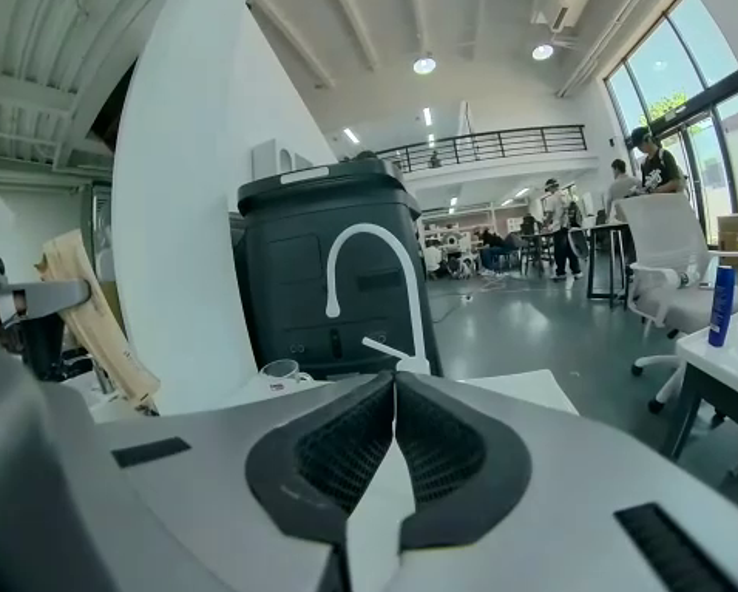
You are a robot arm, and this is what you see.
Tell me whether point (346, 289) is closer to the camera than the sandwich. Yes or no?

not in this picture

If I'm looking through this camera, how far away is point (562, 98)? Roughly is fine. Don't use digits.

eleven feet

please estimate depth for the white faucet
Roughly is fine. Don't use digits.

one foot

